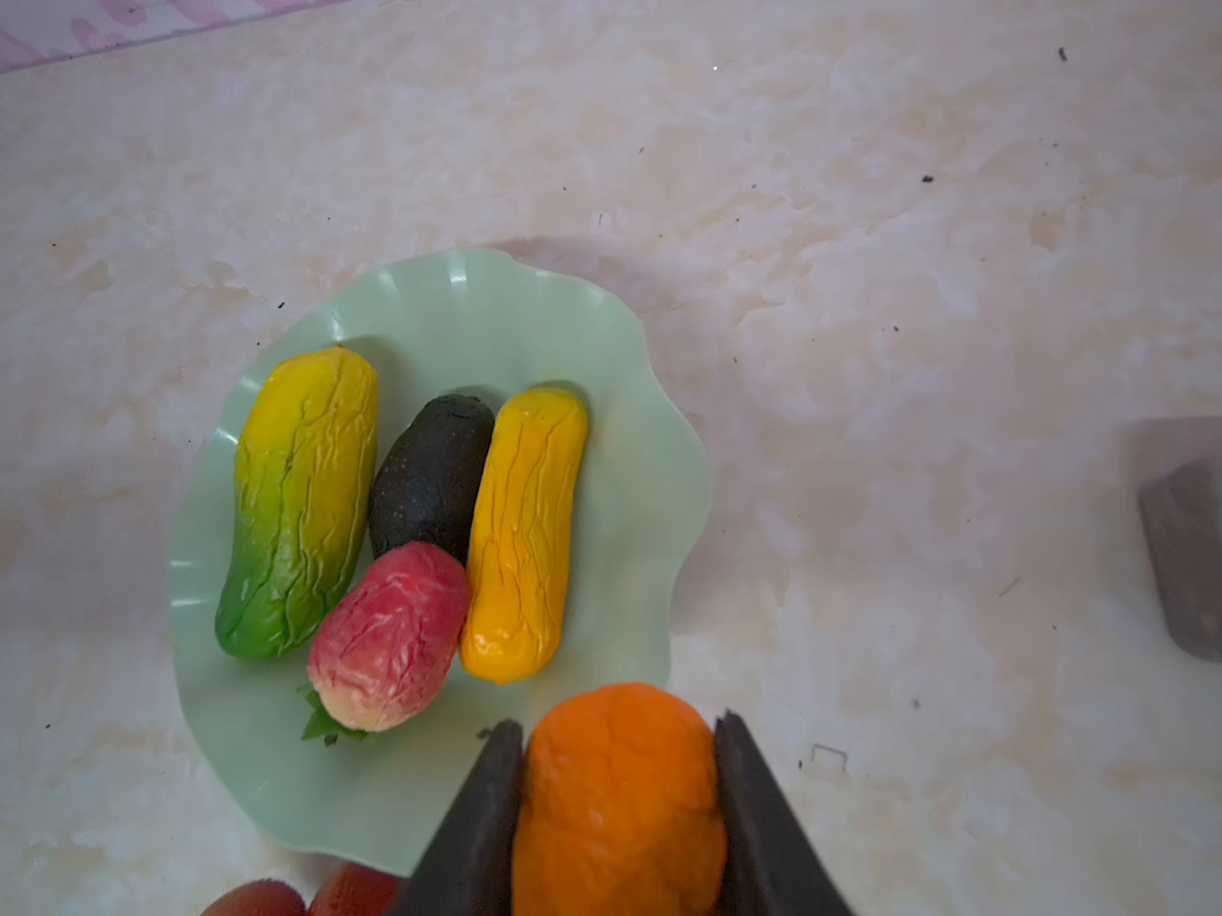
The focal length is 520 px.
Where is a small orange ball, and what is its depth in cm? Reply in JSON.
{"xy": [617, 798], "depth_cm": 8.1}
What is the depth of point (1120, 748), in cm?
19.2
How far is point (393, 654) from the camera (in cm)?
18.4
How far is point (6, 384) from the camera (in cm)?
36.4
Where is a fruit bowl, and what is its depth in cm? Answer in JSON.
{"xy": [638, 484], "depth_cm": 22.0}
